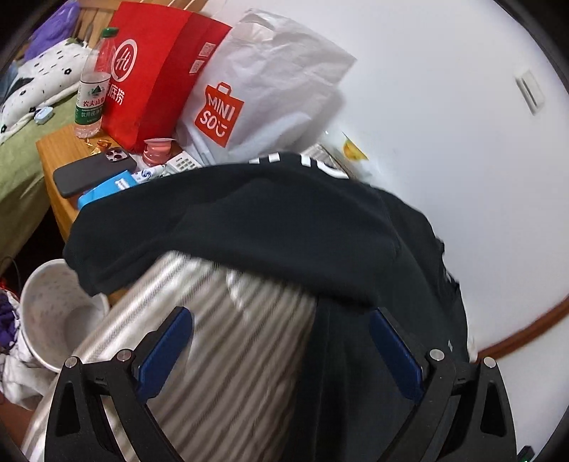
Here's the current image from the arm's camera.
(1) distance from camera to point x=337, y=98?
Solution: That's 340 mm.
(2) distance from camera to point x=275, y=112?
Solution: That's 321 mm.
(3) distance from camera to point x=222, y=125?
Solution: That's 320 mm.
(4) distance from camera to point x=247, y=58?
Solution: That's 234 mm.
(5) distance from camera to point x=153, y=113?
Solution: That's 296 mm.
